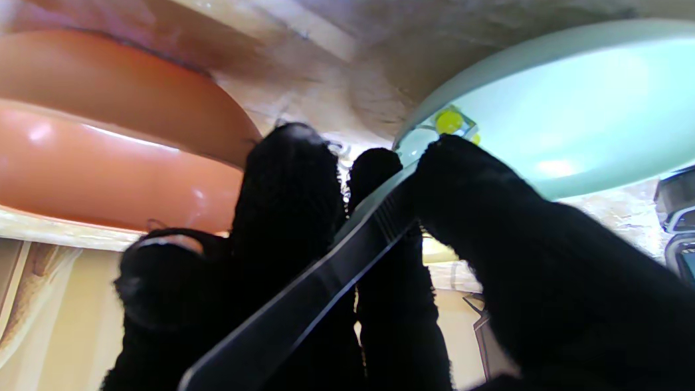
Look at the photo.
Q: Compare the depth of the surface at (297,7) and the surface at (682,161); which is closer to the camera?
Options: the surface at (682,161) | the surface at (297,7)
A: the surface at (297,7)
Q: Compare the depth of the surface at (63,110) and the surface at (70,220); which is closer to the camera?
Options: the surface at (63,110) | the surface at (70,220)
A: the surface at (63,110)
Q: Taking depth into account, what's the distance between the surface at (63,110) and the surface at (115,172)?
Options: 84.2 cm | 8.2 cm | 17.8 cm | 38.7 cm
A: 8.2 cm
